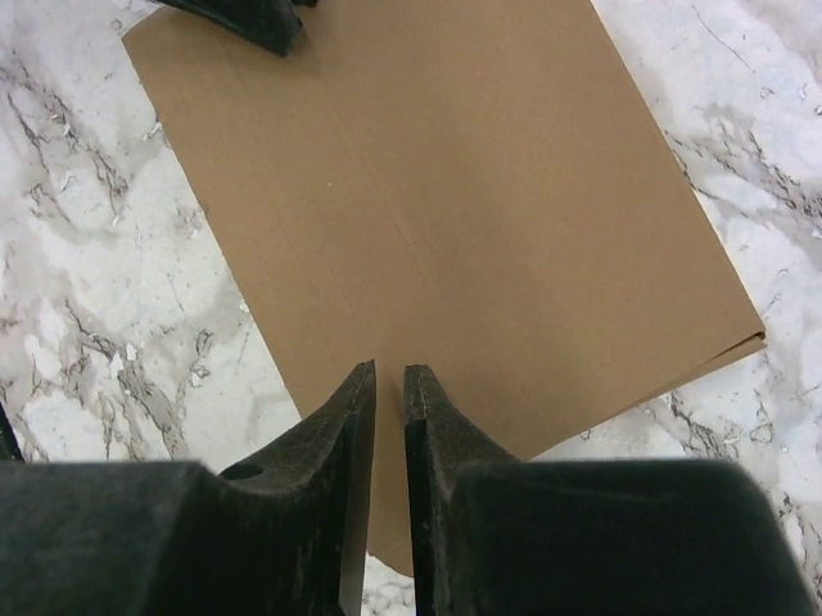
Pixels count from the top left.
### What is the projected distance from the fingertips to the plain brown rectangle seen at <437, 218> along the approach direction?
2.1 inches.

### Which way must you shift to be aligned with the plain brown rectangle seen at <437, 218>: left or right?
Should be right.

